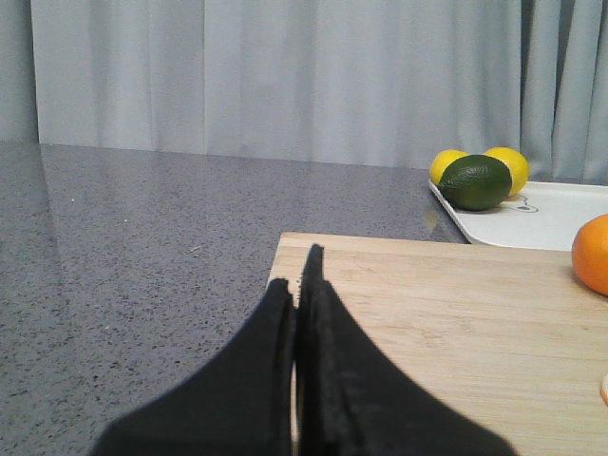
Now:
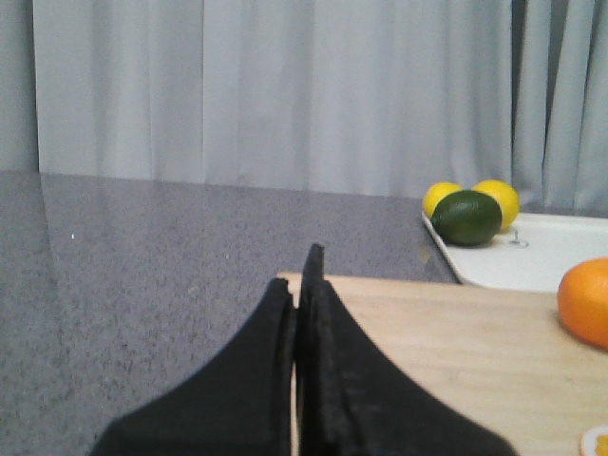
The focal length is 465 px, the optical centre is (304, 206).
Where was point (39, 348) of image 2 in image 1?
[38, 298]
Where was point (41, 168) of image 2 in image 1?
[41, 139]
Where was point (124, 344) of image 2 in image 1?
[126, 296]
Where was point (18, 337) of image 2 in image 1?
[16, 289]
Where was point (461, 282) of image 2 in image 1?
[470, 242]
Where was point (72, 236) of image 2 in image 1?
[72, 199]
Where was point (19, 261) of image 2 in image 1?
[18, 221]
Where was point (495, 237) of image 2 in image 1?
[503, 203]
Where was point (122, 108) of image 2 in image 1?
[122, 77]
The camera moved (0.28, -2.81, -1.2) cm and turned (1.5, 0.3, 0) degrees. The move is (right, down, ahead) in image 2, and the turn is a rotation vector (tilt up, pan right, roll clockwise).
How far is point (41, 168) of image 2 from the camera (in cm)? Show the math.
Same point in image 1: (41, 139)
Lens distortion: small
Without the rotation = (41, 139) rotated by (-1.5, -0.3, 0) degrees = (39, 151)
Parallax in y = 151 − 168 = -17 px
Pixels from centre = 151 − 206 = -55 px
Depth = (focal length × move down − pixels from centre × move ahead) ÷ parallax = (465 × (-2.81) − (-55) × (-1.2)) ÷ (-17) = (-1306.65 − 66) ÷ (-17) = -1372.65 ÷ (-17) = 80.7 cm
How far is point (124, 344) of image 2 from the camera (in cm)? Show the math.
Same point in image 1: (126, 296)
Lens distortion: small
Without the rotation = (126, 296) rotated by (-1.5, -0.3, 0) degrees = (122, 309)
Parallax in y = 309 − 344 = -35 px
Pixels from centre = 309 − 206 = 103 px
Depth = (focal length × move down − pixels from centre × move ahead) ÷ parallax = (465 × (-2.81) − 103 × (-1.2)) ÷ (-35) = (-1306.65 − (-123.6)) ÷ (-35) = -1183.05 ÷ (-35) = 33.8 cm
